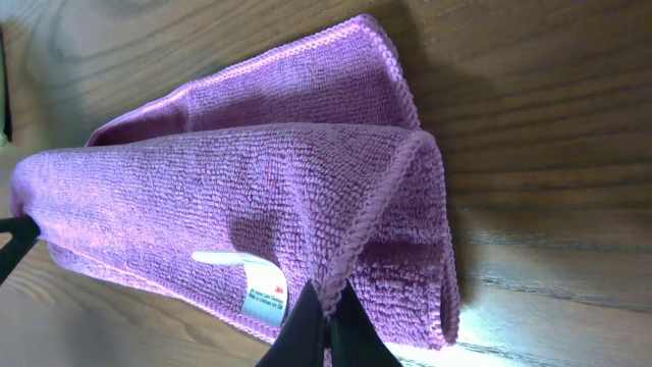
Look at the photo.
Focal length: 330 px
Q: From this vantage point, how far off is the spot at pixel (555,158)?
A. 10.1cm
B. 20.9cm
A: A
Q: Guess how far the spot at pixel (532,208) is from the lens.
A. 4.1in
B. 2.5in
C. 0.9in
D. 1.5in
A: A
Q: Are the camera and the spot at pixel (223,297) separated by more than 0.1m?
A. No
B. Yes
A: B
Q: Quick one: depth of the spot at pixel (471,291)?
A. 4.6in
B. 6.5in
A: A
